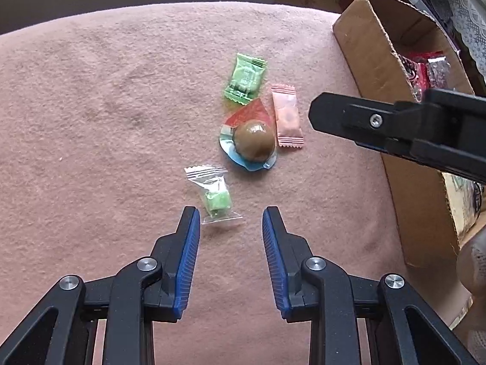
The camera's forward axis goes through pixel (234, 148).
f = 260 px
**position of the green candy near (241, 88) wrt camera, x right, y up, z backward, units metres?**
(0.008, 0.041, -0.184)

